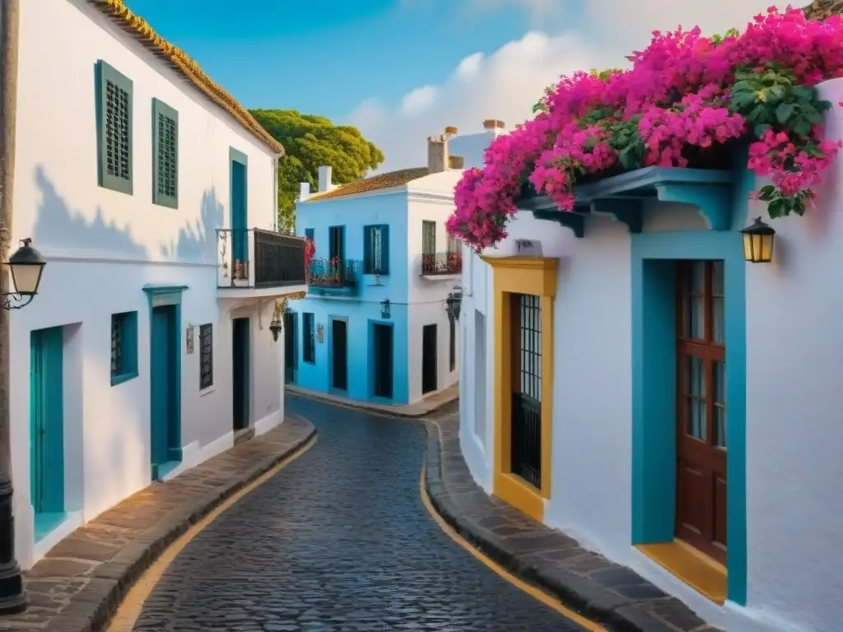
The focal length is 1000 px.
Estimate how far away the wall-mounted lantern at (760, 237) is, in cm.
577.0
